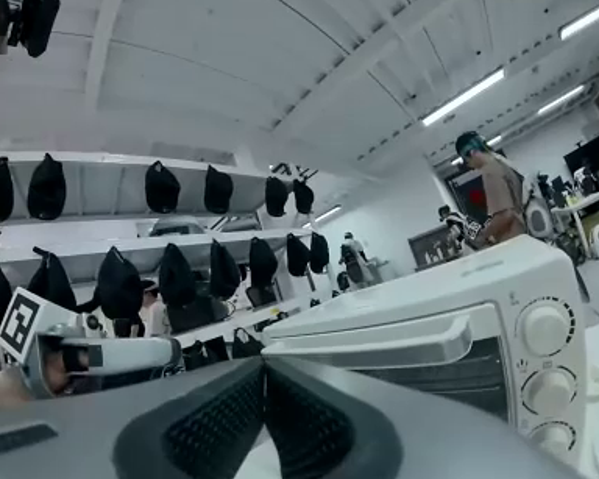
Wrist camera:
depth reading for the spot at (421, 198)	4.46 metres.
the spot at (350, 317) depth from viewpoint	0.28 metres.
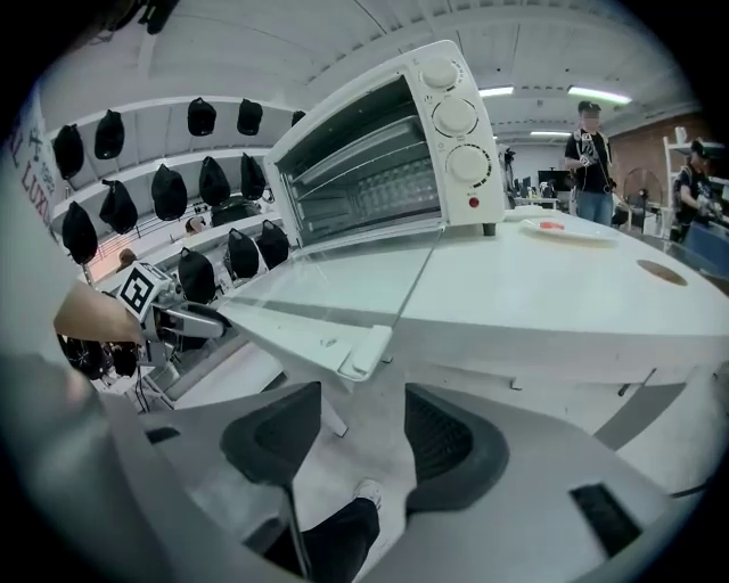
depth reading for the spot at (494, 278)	0.12 metres.
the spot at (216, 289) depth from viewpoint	0.72 metres.
